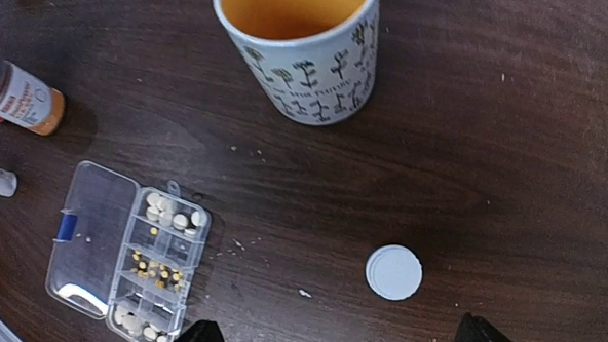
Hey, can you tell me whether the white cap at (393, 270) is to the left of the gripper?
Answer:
No
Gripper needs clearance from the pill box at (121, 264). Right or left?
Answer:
Right
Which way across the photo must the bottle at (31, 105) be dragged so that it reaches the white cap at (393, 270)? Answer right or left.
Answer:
Right
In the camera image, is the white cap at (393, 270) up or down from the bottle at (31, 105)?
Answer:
Down
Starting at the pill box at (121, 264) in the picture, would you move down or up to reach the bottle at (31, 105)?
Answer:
Up
